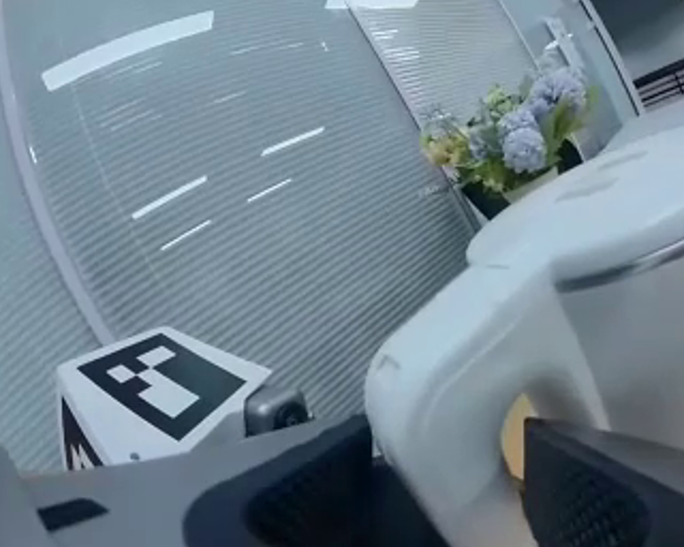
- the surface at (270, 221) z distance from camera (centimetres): 83.9
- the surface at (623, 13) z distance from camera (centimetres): 220.9
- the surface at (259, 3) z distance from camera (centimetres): 86.2
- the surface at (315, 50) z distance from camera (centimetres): 91.5
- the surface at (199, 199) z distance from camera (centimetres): 78.7
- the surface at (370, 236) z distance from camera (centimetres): 93.0
